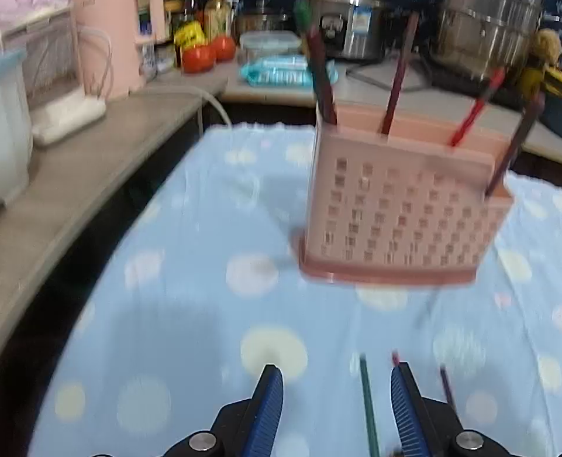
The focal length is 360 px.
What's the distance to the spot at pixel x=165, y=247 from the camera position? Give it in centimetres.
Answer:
35.7 centimetres
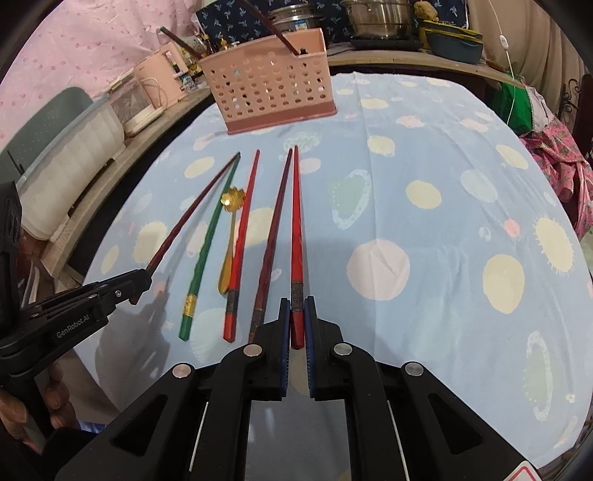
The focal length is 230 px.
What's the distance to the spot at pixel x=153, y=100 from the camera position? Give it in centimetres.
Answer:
57.9 centimetres
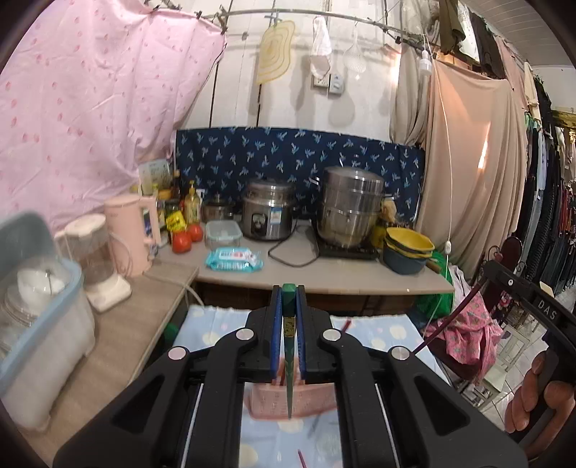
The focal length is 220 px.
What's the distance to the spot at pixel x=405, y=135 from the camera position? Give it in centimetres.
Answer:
108.1 centimetres
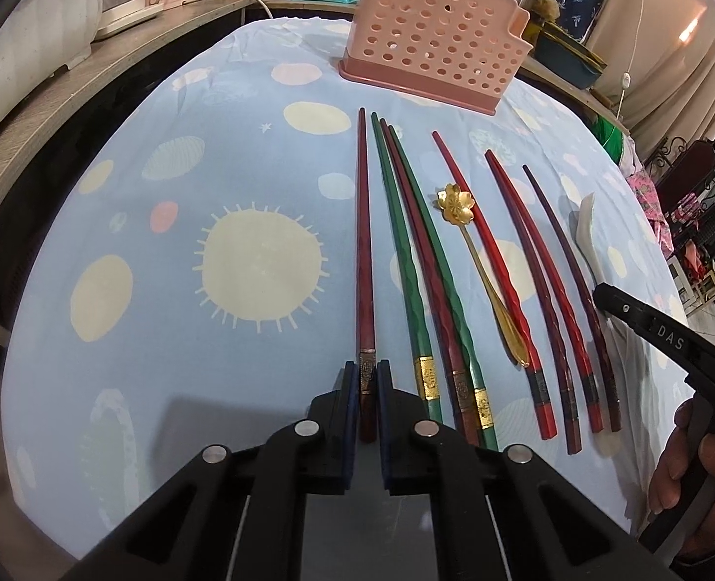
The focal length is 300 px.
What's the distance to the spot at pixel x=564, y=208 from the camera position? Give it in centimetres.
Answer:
22.1 centimetres
